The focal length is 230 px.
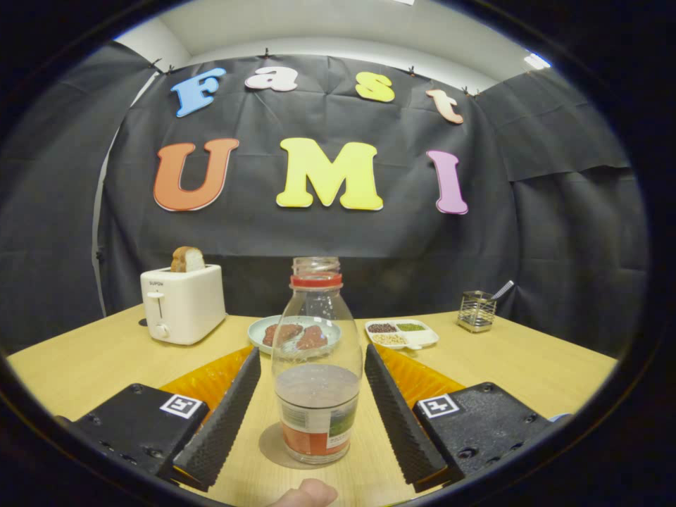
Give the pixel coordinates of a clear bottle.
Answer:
(317, 366)

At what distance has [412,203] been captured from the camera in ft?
2.41

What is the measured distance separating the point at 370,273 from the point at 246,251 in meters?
0.38

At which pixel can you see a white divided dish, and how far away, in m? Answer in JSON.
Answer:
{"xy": [401, 334], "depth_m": 0.442}

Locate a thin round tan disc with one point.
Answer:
(272, 451)

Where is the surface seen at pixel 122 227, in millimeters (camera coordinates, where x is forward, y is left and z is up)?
(526, 730, 117)

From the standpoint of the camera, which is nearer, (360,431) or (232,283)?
(360,431)

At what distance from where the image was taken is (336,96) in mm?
705

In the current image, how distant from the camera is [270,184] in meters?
0.65

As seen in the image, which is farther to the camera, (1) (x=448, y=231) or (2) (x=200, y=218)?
(1) (x=448, y=231)

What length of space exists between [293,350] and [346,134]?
80.0cm

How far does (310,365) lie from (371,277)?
0.59m

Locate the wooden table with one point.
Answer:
(87,359)

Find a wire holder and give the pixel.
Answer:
(476, 310)

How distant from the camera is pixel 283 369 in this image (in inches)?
4.64

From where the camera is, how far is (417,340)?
16.45 inches

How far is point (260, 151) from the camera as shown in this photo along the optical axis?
64.2 cm

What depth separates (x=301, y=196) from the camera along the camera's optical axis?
0.67 m

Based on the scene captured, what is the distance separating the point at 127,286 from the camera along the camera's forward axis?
535mm

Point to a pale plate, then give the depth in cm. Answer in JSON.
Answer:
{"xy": [260, 331], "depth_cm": 44.0}

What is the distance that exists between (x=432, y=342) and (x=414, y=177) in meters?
0.62

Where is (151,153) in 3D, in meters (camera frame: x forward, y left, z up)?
(0.553, 0.656, 0.432)
